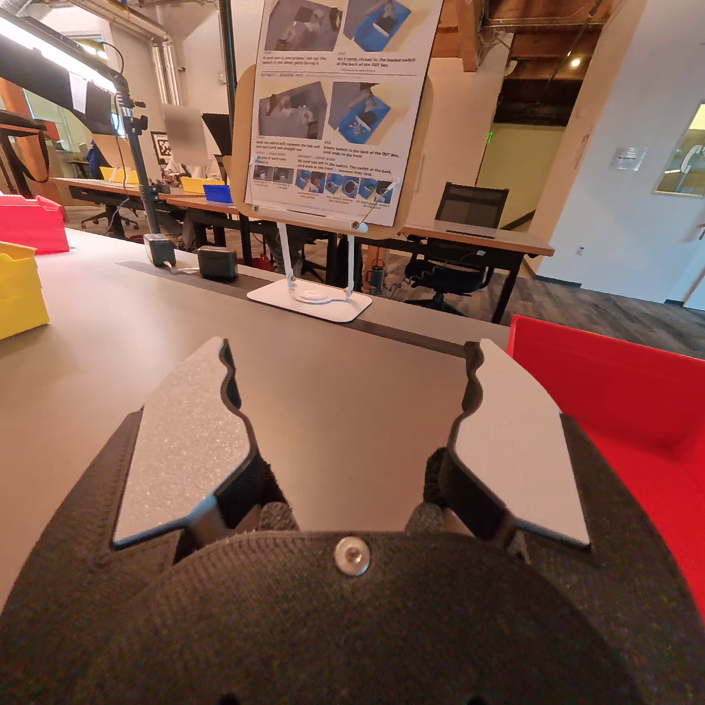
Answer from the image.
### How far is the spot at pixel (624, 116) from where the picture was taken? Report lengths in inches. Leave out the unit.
125.2

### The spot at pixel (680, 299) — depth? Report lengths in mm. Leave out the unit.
3627

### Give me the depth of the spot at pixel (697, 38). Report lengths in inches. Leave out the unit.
109.7

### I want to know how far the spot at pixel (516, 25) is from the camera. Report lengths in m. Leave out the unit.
4.228

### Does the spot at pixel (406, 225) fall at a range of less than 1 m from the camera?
No.

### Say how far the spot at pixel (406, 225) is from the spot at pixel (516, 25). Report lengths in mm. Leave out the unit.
5107

